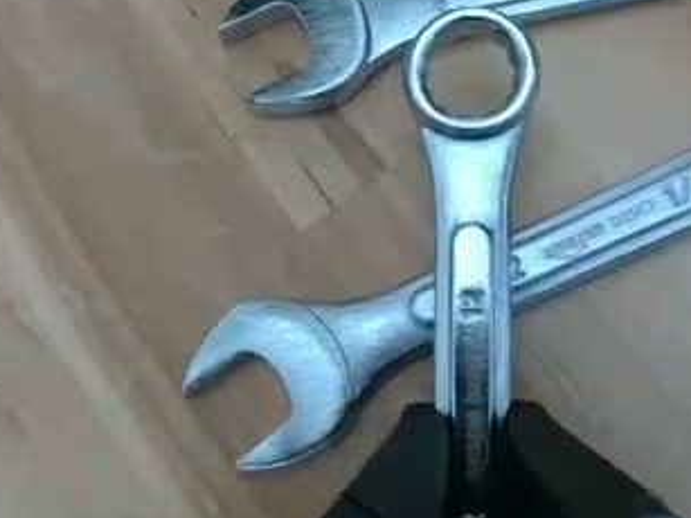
Prompt: Estimate how far from the lens the spot at pixel column 248, row 399 is.
Response: 91 mm

Prompt: Give the depth of the spot at pixel column 413, row 370 relative to the camera.
Response: 92 mm

Prompt: Camera-to-spot at pixel column 444, row 442 range?
Response: 84 mm

Prompt: For the log: distance between the spot at pixel column 217, row 248 and the spot at pixel column 444, row 442?
Response: 39 mm

Prompt: What's the straight distance from the spot at pixel column 413, row 370 over to the spot at pixel column 86, row 438?
Response: 45 mm

Prompt: How far does the spot at pixel column 482, row 28 lie from the point of view of this shot?
Response: 92 mm

